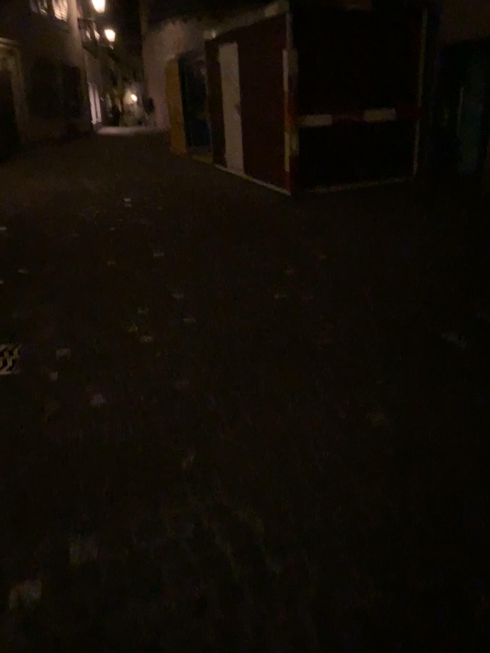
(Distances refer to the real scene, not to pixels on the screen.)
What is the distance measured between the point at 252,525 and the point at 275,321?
178cm

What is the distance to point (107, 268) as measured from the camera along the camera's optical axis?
192 inches

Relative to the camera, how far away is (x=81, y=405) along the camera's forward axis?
269 cm

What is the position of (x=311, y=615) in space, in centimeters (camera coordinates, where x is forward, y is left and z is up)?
(155, -19, -84)

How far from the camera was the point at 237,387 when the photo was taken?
2748 millimetres

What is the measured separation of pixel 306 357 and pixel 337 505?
116 cm

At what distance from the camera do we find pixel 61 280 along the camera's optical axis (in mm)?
4648

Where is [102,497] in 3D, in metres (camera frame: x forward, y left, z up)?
(2.04, 0.53, -0.67)

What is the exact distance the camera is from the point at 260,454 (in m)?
2.23

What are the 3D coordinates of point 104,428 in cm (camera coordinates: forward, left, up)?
(248, 64, -50)

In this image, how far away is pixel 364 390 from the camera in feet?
8.65

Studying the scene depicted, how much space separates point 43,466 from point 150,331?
1.37 m

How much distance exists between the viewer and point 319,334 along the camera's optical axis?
3.27 meters

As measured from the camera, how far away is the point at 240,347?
3.18 m

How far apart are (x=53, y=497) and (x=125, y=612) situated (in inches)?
24.9

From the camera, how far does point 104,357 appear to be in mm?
3182

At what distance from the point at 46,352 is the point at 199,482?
1.66m
